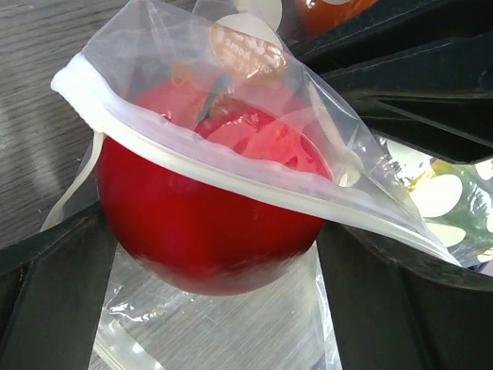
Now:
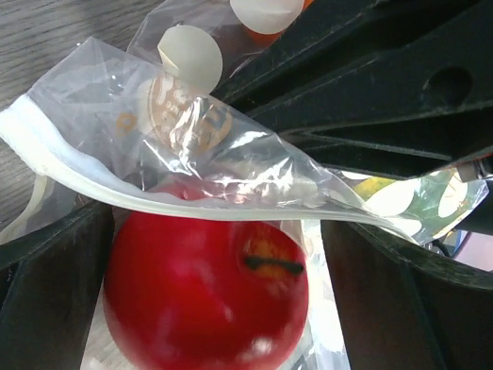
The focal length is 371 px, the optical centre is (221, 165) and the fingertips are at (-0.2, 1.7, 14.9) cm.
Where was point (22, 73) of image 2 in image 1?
[72, 51]
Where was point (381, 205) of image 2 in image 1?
[423, 201]
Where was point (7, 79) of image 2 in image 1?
[58, 57]
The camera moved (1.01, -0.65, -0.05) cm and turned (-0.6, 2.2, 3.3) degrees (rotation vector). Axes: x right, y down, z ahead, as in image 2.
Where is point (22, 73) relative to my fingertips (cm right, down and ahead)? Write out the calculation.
Same point in image 1: (72, 51)
Lens distortion: small
Corrected for the turn = (72, 51) rotated by (0.6, -2.2, -3.3) degrees = (48, 54)
Shift in x = 48 − 22 = 26 px
Pixels from centre = 48 − 221 = -173 px
Depth = (focal length × move right − pixels from centre × move ahead) / shift = (371 × 1.01 − (-173) × (-0.05)) / 26 = (374.71 − 8.65) / 26 = 366.06 / 26 = 14.1 cm
Right of the camera ≈ -7.7 cm
Down from the camera ≈ -3.6 cm
Offset = (right, down, depth) − fingertips = (-7.7, -3.6, 14.1) − (-0.2, 1.7, 14.9) = (-7.5, -5.3, -0.8) cm
Between the fingers? no
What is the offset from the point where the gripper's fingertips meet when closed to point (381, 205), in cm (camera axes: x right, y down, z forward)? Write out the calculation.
Same point in image 1: (423, 201)
Lens distortion: too large to triangulate
Depth ≈ 17.7 cm
Right of the camera = (x − centre x) × depth / focal length = (381 − 221) × 17.7 / 371 = 7.6 cm
Down from the camera = (y − centre y) × depth / focal length = (205 − 165) × 17.7 / 371 = 1.9 cm
Offset = (right, down, depth) − fingertips = (7.6, 1.9, 17.7) − (-0.2, 1.7, 14.9) = (7.8, 0.2, 2.8) cm
Between the fingers? no
